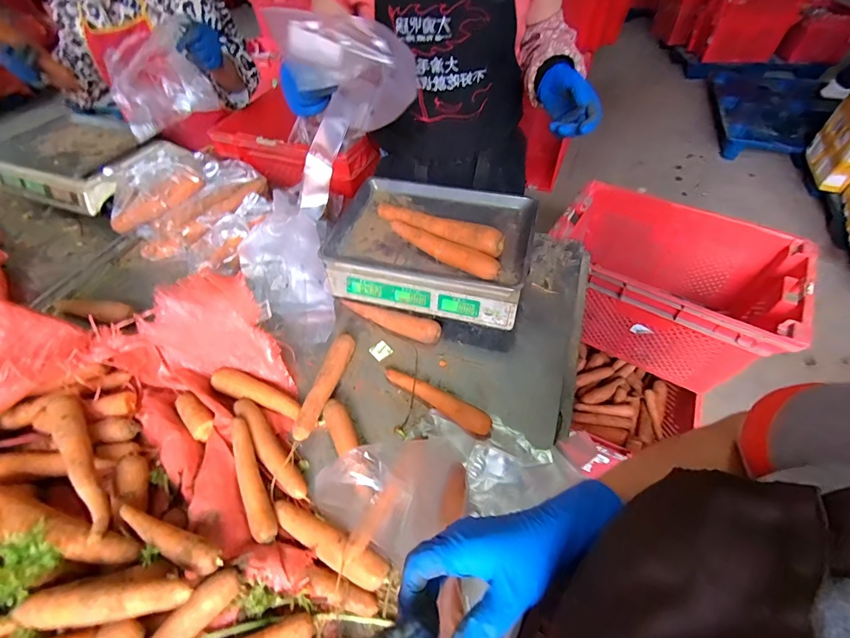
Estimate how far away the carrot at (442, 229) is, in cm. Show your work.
Edge pixels: (380, 203), (503, 247)
Actual span ≈ 22.0 cm
Apparent span = √((503 − 380)² + (247 − 203)²) = 131 px
Focal length ≈ 390 px
Distance from the camera = focal length × actual span / apparent span = 390 × 22.0 / 131 = 65.5 cm
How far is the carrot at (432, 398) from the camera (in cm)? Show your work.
Edge pixels: (385, 369), (491, 430)
Actual span ≈ 18.6 cm
Apparent span = √((491 − 385)² + (430 − 369)²) = 122 px
Distance from the camera = focal length × actual span / apparent span = 390 × 18.6 / 122 = 59.5 cm
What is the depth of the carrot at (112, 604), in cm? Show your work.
Edge pixels: (11, 617), (190, 587)
Actual span ≈ 17.9 cm
Apparent span = √((190 − 11)² + (617 − 587)²) = 181 px
Distance from the camera = focal length × actual span / apparent span = 390 × 17.9 / 181 = 38.6 cm
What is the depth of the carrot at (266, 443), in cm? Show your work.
Edge pixels: (238, 399), (301, 499)
Actual span ≈ 16.4 cm
Apparent span = √((301 − 238)² + (499 − 399)²) = 118 px
Distance from the camera = focal length × actual span / apparent span = 390 × 16.4 / 118 = 54.2 cm
